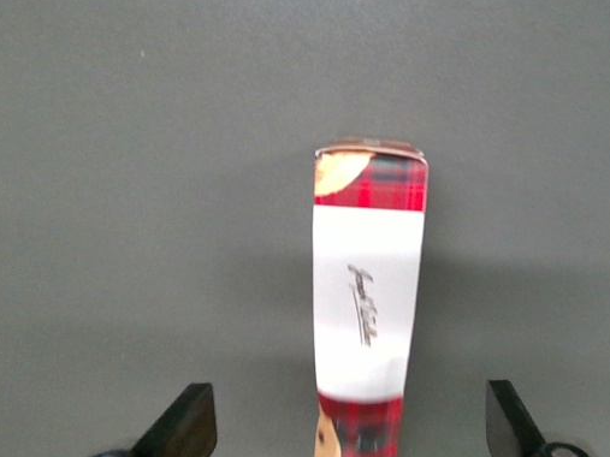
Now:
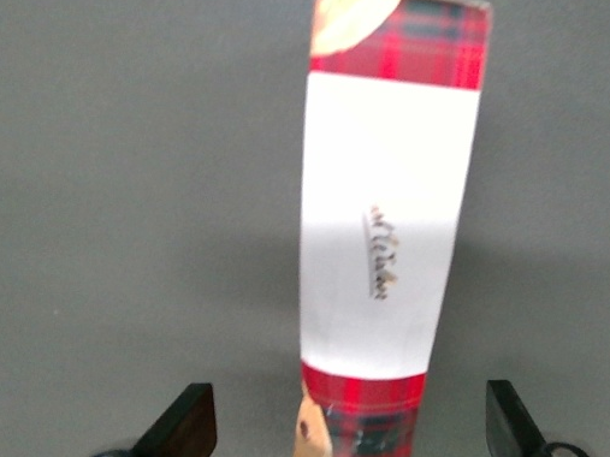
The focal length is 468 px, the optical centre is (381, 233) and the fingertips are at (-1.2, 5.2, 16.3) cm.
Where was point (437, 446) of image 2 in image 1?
[441, 439]
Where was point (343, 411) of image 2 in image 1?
[347, 424]
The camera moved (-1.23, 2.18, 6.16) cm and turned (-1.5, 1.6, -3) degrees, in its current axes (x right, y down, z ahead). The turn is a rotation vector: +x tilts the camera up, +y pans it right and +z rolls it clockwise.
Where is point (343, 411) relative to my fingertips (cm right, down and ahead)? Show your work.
In image 1: (347, 424)
Lens distortion: small
Corrected for the turn = (347, 424) rotated by (1.5, -1.6, 3) degrees = (325, 408)
Disparity in x = 325 - 343 = -18 px
Pixels from centre = 325 - 381 = -56 px
Depth = (focal length * move right - pixels from centre * move ahead) / disparity = (468 * (-1.23) - (-56) * 6.16) / (-18) = (-575.64 - (-344.96)) / (-18) = -230.68 / (-18) = 12.8 cm
Right of the camera = (x - centre x) * depth / focal length = (343 - 381) * 12.8 / 468 = -1.0 cm
Down from the camera = (y - centre y) * depth / focal length = (411 - 233) * 12.8 / 468 = 4.9 cm
From the fingertips = (right, down, depth) - fingertips = (-1.0, 4.9, 12.8) - (-1.2, 5.2, 16.3) = (0.2, -0.3, -3.5) cm
Between the fingers? maybe
